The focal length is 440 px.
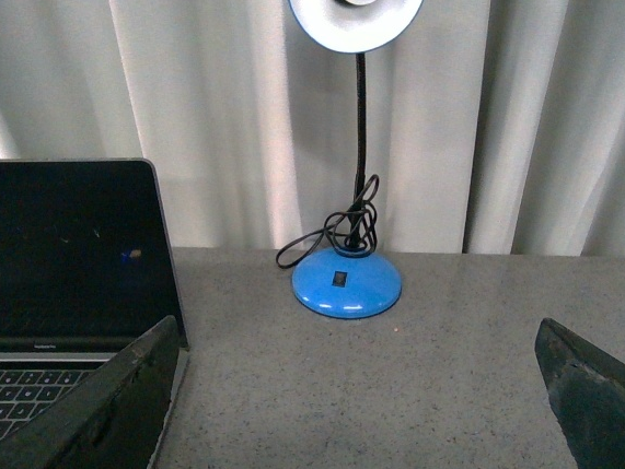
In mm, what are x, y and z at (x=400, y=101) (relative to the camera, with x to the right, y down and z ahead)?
(106, -162, 526)

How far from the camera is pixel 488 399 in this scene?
1.341 feet

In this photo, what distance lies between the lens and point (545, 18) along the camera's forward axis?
464 millimetres

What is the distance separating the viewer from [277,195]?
59.6 centimetres

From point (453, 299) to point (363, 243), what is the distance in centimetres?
13.4

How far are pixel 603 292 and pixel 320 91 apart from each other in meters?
0.443

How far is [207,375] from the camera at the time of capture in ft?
1.431

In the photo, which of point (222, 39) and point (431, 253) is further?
point (431, 253)

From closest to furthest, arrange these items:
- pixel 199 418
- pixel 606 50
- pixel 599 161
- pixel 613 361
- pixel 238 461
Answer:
1. pixel 613 361
2. pixel 238 461
3. pixel 199 418
4. pixel 606 50
5. pixel 599 161

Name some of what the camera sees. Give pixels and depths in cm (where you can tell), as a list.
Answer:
- blue desk lamp [348, 280]: 52.5 cm
- laptop [61, 260]

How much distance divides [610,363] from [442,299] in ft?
1.553

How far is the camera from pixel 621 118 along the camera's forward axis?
20.21 inches

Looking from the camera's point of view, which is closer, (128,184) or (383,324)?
(128,184)

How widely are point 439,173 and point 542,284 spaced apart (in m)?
0.199

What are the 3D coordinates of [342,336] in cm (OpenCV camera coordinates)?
(3.3, 11.3, 48.4)

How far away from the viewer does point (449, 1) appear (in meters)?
0.457

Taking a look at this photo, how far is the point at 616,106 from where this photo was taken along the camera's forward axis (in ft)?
1.672

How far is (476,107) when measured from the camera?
51.6 centimetres
